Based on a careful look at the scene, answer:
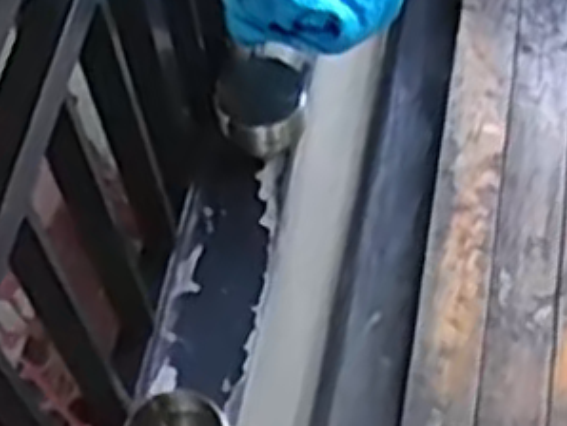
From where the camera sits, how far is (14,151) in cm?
82.1

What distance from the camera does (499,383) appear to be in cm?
142.4

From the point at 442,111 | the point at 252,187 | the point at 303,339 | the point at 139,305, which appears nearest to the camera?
the point at 139,305

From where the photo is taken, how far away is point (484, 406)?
1430mm

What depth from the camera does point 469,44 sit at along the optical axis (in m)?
1.742

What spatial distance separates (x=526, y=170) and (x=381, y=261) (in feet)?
0.777

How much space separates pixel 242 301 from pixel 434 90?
0.714 meters

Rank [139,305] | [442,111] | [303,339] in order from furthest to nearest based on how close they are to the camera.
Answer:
1. [442,111]
2. [303,339]
3. [139,305]

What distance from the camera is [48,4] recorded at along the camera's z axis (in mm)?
840

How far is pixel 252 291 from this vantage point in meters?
1.202

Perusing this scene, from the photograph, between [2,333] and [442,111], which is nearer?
[2,333]

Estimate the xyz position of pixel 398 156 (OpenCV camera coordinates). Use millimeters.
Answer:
(170, -82, 1781)

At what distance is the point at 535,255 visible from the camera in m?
1.544

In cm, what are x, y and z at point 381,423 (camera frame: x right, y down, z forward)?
(13.2, 28.2, 160.5)

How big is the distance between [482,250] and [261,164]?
416 mm

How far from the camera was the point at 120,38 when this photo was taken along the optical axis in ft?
3.315

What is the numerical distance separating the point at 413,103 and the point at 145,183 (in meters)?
0.773

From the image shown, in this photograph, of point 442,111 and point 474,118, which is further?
point 442,111

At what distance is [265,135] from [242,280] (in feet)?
0.497

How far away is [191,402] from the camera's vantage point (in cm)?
110.1

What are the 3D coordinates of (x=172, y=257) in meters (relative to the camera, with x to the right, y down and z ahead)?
(-0.110, 0.044, 1.197)

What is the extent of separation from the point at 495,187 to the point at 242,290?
515 millimetres

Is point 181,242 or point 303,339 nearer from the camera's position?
point 181,242
